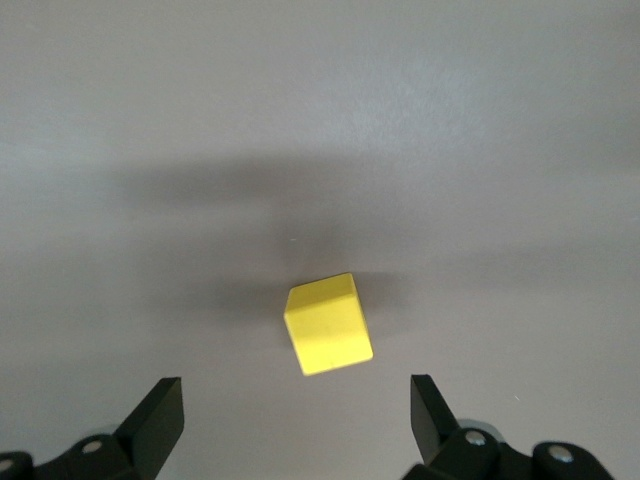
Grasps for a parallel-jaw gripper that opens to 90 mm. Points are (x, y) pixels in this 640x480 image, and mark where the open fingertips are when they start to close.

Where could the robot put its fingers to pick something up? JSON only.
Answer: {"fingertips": [[282, 328], [378, 304]]}

